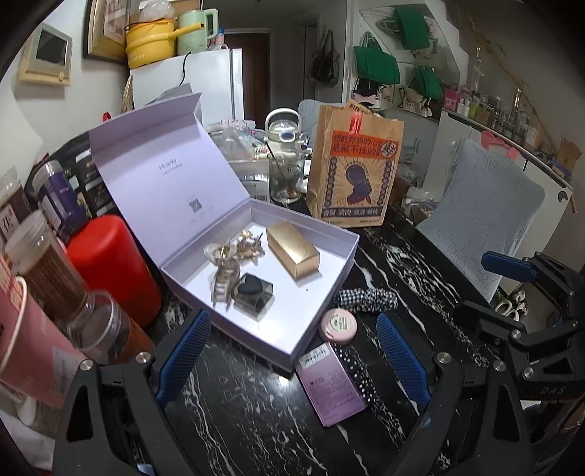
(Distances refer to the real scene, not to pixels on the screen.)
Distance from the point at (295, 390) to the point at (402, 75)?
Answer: around 268.0 cm
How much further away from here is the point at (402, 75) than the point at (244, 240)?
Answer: around 124.6 cm
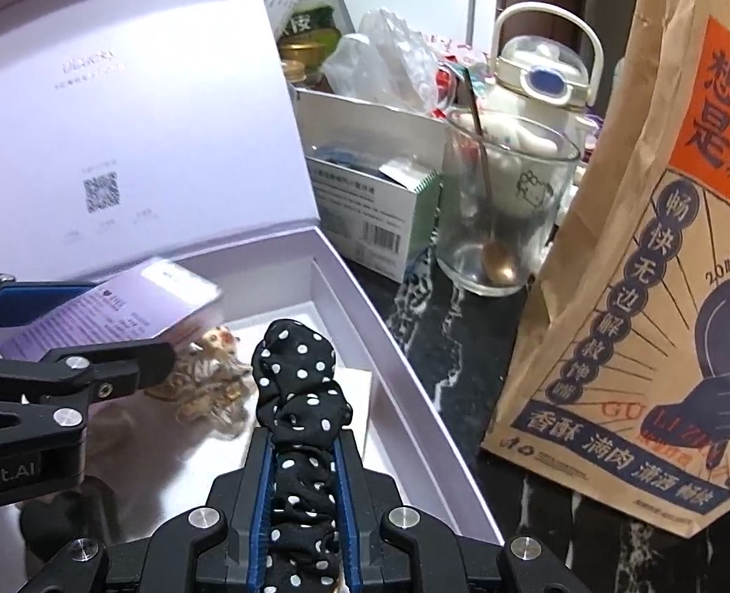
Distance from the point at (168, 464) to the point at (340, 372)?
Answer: around 9.6 cm
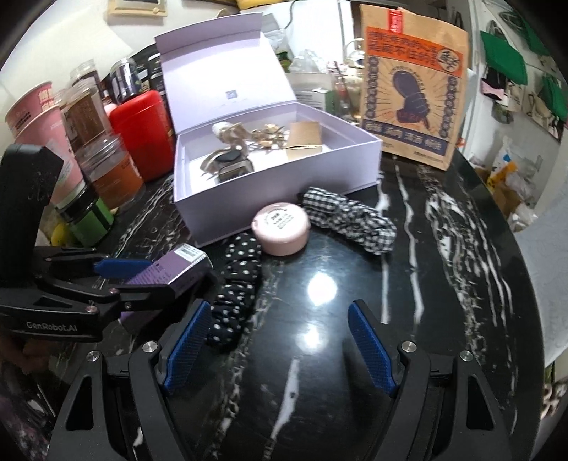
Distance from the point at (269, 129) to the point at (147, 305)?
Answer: around 30.9 cm
